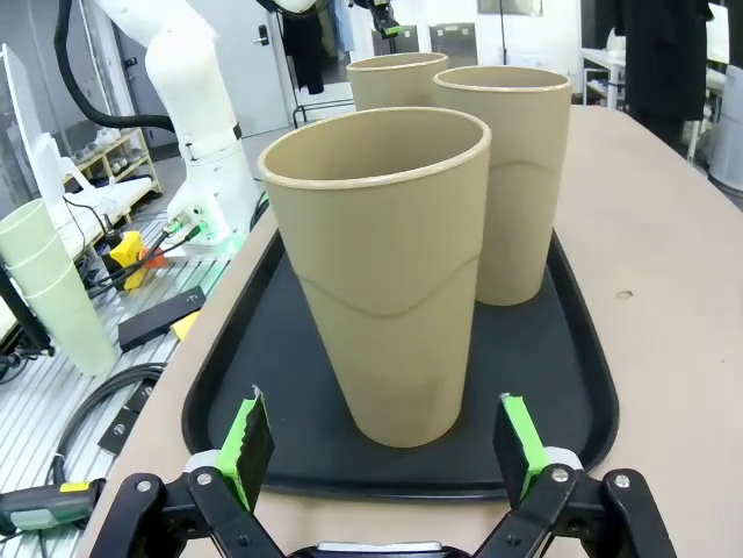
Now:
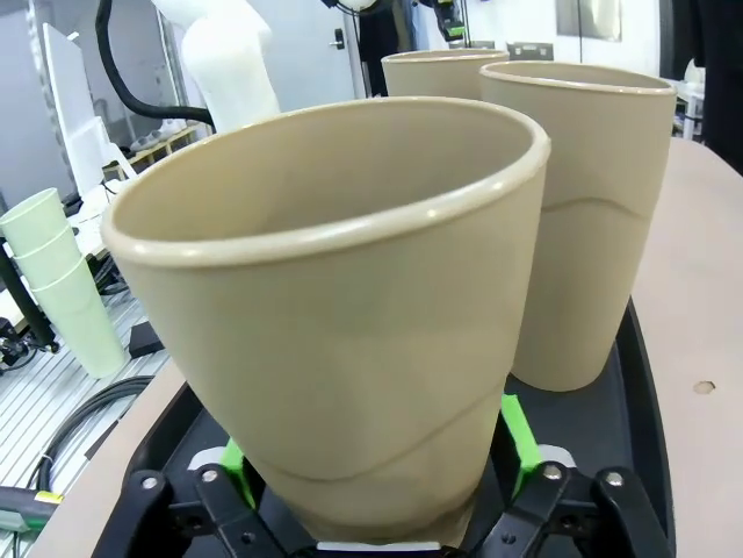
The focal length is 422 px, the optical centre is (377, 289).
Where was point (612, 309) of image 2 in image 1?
[540, 238]
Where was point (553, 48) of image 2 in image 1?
[474, 27]
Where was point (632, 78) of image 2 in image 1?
[542, 75]
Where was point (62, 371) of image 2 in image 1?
[54, 376]
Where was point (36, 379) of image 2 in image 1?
[29, 388]
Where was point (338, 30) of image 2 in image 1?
[262, 27]
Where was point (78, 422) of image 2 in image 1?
[83, 417]
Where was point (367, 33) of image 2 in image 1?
[291, 27]
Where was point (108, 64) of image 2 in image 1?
[69, 81]
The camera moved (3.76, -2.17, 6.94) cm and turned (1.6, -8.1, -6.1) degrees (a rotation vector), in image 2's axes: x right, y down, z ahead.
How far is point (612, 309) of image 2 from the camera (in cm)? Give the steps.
Match in image 1: (540, 238)
Lens distortion: too large to triangulate
Estimated depth ≈ 17.5 cm
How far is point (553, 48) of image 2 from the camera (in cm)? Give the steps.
Match in image 1: (474, 27)
Lens distortion: too large to triangulate
Estimated depth ≈ 306.0 cm
